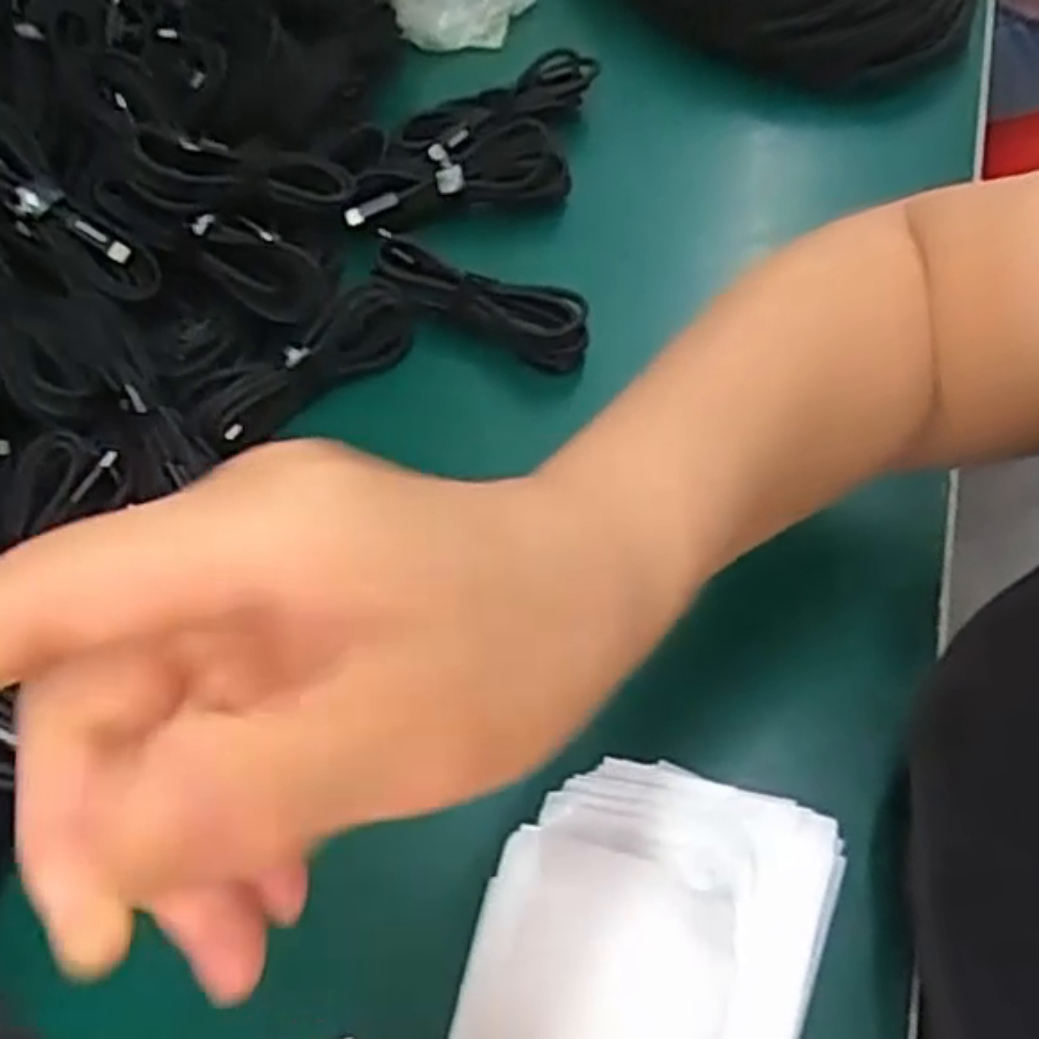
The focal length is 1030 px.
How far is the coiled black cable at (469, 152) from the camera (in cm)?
52.3
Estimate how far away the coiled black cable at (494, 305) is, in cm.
47.3
